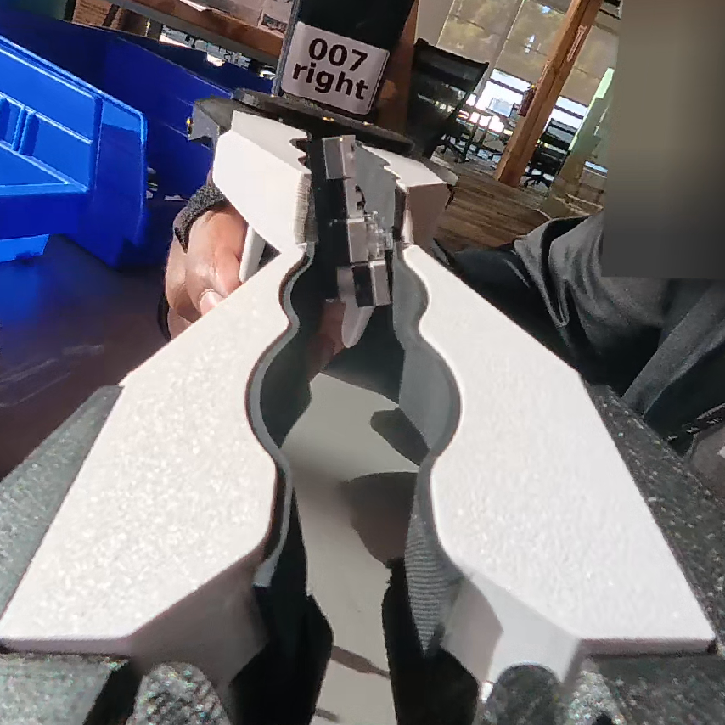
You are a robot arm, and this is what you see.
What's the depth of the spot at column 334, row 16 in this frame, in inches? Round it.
10 in
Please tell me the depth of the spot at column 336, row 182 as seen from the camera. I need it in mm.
140 mm
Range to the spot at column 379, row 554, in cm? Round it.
30 cm
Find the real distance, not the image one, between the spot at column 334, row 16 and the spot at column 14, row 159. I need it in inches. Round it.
9 in
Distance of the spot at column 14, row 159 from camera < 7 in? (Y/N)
N
